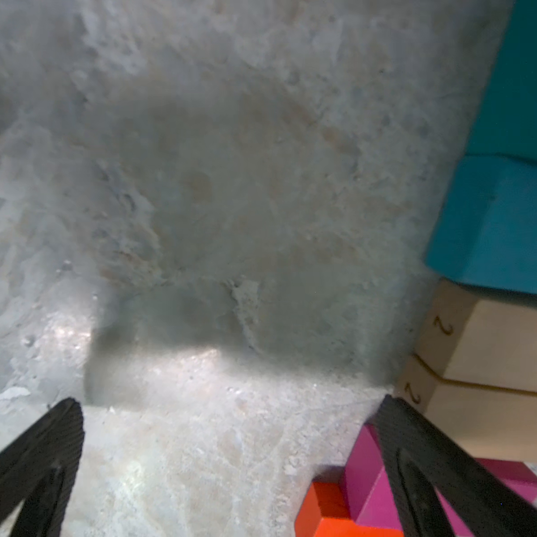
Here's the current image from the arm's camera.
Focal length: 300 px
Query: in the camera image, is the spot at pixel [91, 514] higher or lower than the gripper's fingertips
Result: The spot at pixel [91, 514] is lower in the camera image.
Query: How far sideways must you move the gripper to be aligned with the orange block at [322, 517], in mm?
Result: Maybe 34 millimeters to the right.
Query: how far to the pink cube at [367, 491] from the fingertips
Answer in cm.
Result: Looks like 5.4 centimeters.
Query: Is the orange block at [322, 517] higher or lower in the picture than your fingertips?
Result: In the picture, the orange block at [322, 517] appears lower than the fingertips.
